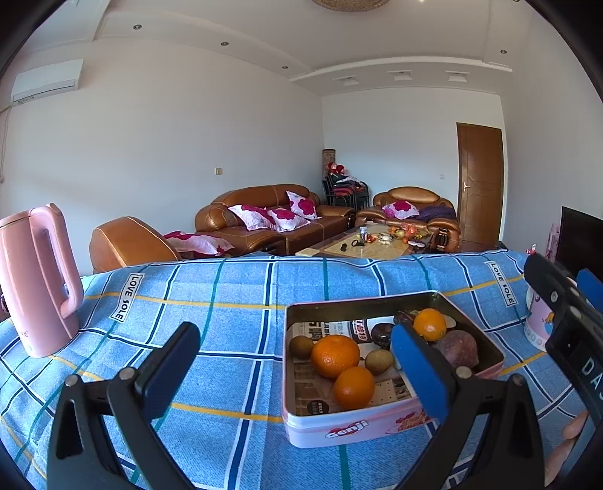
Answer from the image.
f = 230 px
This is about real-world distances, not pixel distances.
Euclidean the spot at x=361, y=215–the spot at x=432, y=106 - 8.3ft
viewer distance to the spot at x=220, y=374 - 0.7ft
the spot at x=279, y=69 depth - 9.2ft
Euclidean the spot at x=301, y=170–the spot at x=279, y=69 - 6.1ft
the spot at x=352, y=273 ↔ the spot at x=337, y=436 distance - 0.7ft
